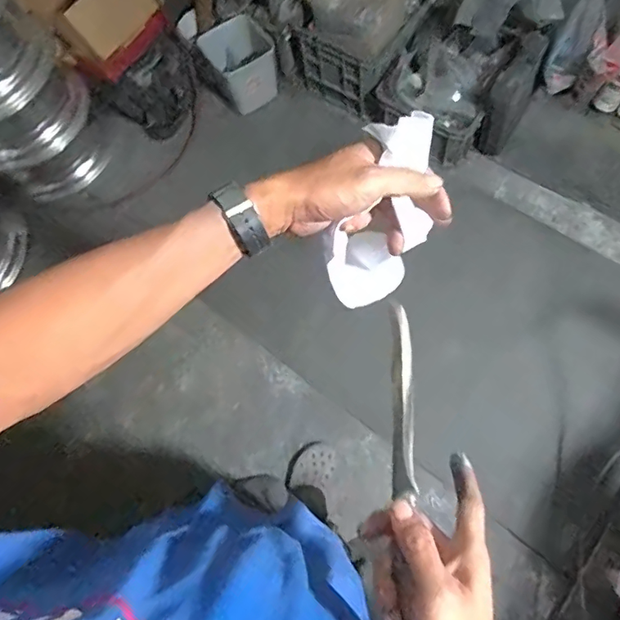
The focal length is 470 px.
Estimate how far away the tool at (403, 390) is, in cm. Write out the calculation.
Edge pixels: (402, 305), (405, 500)
Real size parallel to the image plane ≈ 17.6 cm
Size in the image = √((405 − 402)² + (500 − 305)²) = 195 px
Distance = focal length × real size ÷ size in the image = 470 × 17.6 ÷ 195 = 42.4 cm
